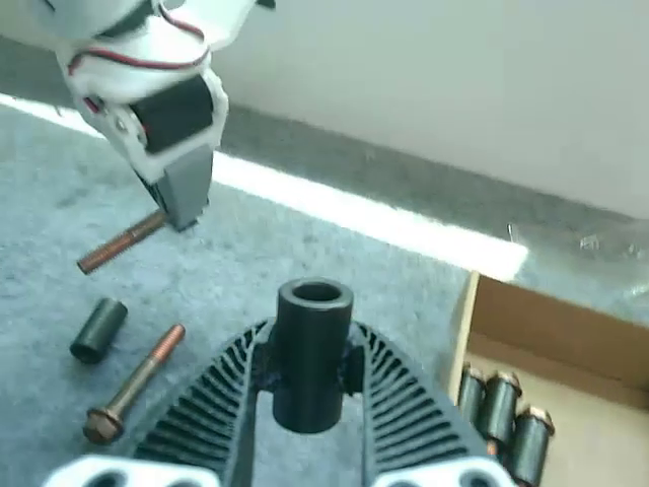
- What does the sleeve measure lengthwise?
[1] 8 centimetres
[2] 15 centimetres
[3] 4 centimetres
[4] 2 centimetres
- 3
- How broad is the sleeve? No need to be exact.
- 2 centimetres
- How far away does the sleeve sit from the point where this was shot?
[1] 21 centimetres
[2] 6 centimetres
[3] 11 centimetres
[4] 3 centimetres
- 3
